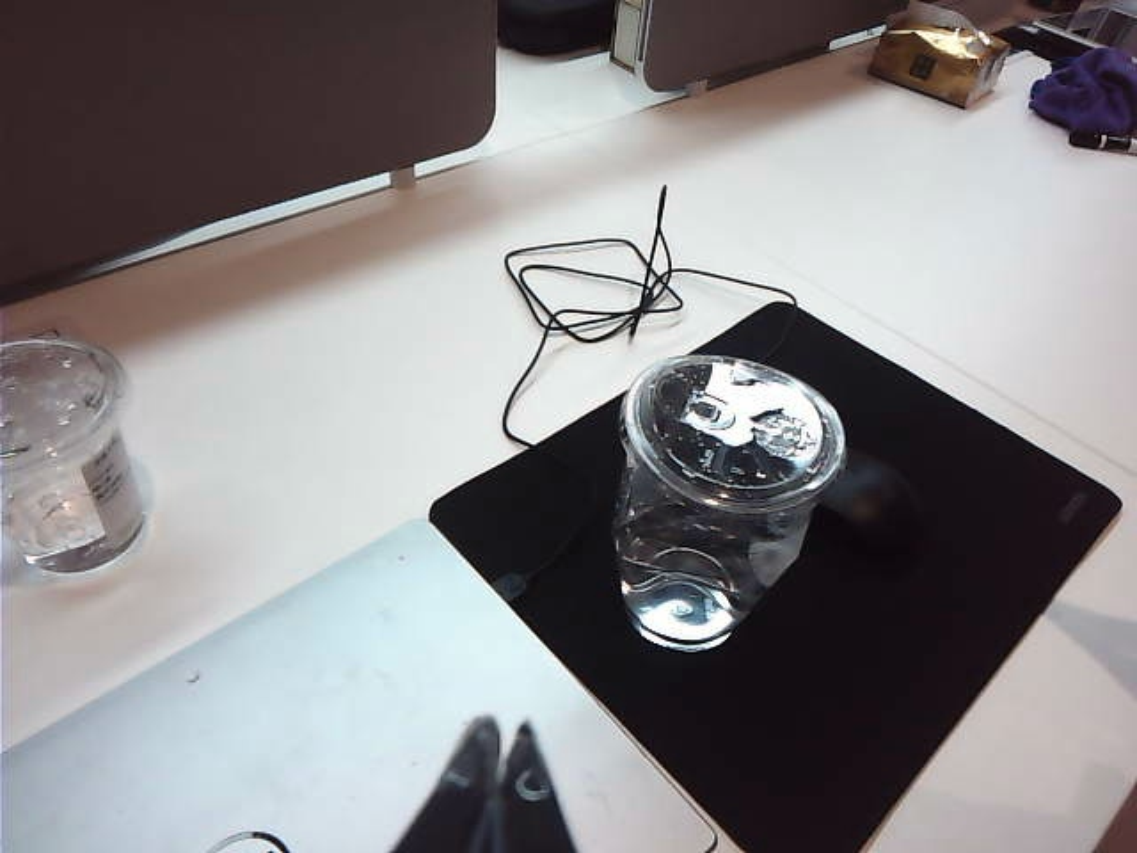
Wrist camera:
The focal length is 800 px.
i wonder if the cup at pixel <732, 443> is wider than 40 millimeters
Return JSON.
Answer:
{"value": true}
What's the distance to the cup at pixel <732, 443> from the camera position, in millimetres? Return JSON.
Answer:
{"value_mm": 345}
